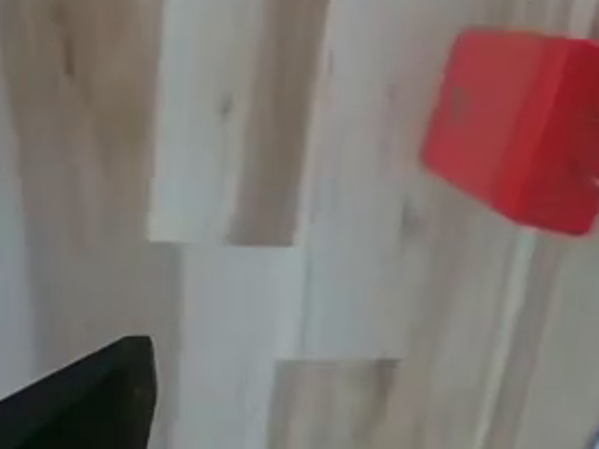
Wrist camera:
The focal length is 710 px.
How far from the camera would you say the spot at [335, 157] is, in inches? Roughly 8.3in.
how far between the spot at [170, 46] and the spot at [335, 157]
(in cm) Roughly 5.7cm.
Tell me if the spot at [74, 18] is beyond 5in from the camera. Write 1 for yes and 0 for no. 1
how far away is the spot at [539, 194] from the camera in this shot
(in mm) Roughly 169mm.
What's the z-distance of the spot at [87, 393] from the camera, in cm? Roughly 8.5cm.
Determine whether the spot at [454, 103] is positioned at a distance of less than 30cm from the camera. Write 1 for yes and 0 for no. 1
